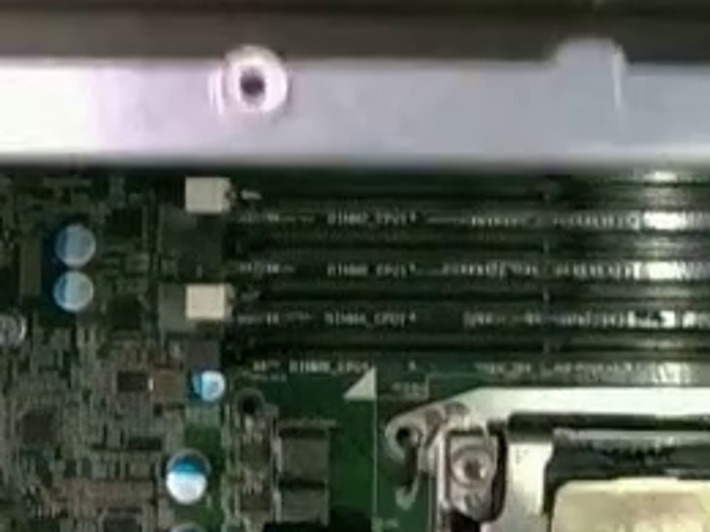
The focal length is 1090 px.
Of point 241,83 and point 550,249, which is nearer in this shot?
point 241,83

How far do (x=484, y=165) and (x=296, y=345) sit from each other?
0.15 meters

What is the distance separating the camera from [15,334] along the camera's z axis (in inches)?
8.48

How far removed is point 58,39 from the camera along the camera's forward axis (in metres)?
0.07

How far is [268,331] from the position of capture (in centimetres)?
22.1

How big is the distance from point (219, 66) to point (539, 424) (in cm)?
16.9

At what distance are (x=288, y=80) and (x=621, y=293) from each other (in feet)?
0.55

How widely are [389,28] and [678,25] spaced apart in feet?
0.07

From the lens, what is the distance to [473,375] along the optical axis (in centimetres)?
22.8

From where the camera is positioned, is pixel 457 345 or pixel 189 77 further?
pixel 457 345

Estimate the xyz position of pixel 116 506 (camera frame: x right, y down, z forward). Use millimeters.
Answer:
(-49, 48, 223)

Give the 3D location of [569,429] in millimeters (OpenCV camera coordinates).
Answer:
(43, 32, 229)

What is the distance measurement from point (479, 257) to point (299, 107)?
15.5 cm

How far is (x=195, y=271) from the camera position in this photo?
0.21 metres

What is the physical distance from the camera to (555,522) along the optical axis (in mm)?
225

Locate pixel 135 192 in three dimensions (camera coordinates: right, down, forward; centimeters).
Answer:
(-4.5, -1.5, 21.8)

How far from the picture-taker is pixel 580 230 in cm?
22.7

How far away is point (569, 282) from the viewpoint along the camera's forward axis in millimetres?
228

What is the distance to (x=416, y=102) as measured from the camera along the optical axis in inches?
2.90

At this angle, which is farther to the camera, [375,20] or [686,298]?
[686,298]
